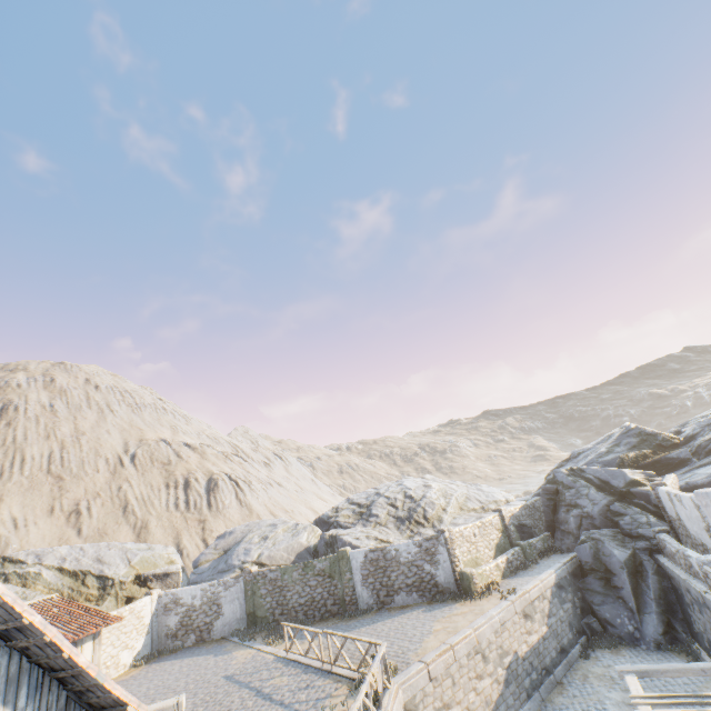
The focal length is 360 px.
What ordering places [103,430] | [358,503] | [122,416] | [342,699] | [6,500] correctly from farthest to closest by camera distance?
[122,416] > [103,430] > [6,500] > [358,503] > [342,699]

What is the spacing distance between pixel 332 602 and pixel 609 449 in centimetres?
2290

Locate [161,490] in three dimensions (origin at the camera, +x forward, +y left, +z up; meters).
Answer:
(50.03, 27.28, -19.00)

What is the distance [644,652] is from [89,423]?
7554 centimetres

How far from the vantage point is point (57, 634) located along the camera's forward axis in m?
5.39

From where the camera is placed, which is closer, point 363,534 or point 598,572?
point 598,572

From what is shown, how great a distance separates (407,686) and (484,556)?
11.4 meters

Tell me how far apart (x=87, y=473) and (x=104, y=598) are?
36475mm

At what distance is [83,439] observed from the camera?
57.3 m

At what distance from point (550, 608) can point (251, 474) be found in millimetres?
52585

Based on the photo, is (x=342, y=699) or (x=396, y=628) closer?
(x=342, y=699)

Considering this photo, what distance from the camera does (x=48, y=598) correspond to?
1634 centimetres

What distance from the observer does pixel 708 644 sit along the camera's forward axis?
13922 millimetres

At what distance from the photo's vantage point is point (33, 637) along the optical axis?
5312 mm

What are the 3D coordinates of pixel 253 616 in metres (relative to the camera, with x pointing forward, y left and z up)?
(20.95, 5.99, -15.35)

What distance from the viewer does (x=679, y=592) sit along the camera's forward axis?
1609 centimetres

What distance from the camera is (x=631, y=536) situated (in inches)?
754

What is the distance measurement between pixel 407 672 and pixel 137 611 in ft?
56.3

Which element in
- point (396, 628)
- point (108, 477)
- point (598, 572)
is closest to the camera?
point (396, 628)

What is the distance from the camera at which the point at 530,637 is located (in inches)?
616

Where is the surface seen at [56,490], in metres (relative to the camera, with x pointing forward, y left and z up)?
(45.47, 38.29, -17.26)

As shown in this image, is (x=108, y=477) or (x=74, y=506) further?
(x=108, y=477)

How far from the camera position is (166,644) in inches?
818
